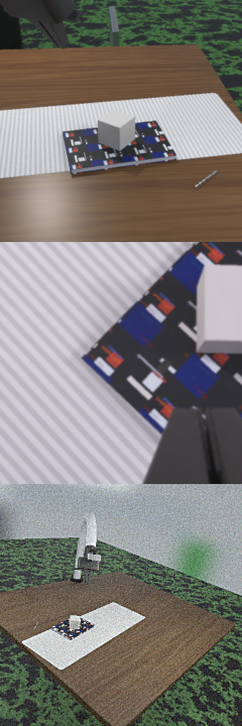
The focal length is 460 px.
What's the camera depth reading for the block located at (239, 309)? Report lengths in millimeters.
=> 268 mm
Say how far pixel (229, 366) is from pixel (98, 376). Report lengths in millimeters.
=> 90 mm
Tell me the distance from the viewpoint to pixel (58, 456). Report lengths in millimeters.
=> 317 mm
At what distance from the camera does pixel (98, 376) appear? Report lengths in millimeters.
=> 323 mm
